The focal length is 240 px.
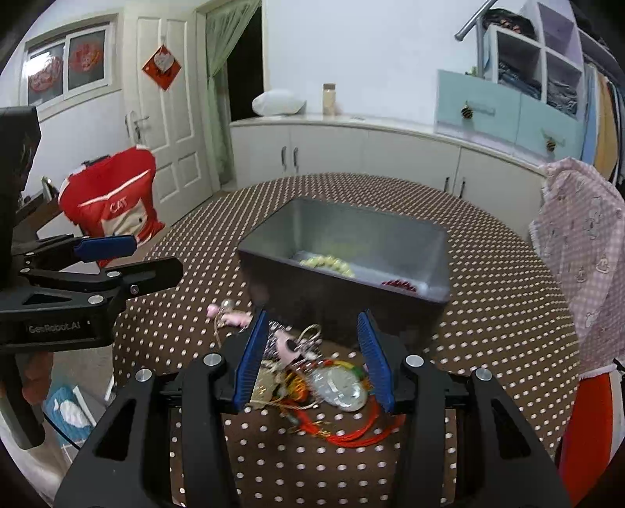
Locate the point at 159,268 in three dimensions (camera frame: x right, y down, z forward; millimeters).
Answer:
(-84, 7, 115)

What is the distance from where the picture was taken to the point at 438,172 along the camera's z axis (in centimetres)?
81.6

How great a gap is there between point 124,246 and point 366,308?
0.19 metres

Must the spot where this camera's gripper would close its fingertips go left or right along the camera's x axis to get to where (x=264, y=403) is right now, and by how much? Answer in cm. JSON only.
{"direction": "left", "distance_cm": 3.1}

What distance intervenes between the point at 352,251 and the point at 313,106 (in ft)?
4.78

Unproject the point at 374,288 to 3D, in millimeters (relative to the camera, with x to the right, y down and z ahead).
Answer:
(34, 18, 127)

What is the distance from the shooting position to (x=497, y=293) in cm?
19.9

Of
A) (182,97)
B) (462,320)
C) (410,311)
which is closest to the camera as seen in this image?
(410,311)

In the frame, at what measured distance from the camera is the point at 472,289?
0.21 m

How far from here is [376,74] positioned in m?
1.05

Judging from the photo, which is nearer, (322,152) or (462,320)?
(462,320)

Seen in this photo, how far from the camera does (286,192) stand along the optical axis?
40.8cm

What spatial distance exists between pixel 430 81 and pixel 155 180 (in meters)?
1.95

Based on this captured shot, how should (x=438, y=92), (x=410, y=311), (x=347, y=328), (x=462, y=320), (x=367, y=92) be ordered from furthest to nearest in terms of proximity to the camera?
(x=367, y=92), (x=438, y=92), (x=462, y=320), (x=347, y=328), (x=410, y=311)

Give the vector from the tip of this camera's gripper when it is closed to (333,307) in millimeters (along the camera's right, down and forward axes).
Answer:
(12, -4, 20)

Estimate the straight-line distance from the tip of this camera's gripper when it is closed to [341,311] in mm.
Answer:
26

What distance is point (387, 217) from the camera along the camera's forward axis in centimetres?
19.8

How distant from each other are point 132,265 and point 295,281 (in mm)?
97

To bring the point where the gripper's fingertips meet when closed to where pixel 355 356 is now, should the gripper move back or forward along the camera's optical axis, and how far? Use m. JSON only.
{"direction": "forward", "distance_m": 0.034}

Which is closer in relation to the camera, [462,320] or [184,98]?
[462,320]

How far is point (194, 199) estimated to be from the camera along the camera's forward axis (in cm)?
201.0

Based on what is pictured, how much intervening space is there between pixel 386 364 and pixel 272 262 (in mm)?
96

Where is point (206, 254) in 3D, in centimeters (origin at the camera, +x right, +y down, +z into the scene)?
(-12.5, -0.1, 26.8)

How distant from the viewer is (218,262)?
0.25 m

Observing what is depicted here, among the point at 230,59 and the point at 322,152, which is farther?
the point at 230,59

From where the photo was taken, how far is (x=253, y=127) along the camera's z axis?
1.09m

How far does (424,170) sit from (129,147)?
179.3 cm
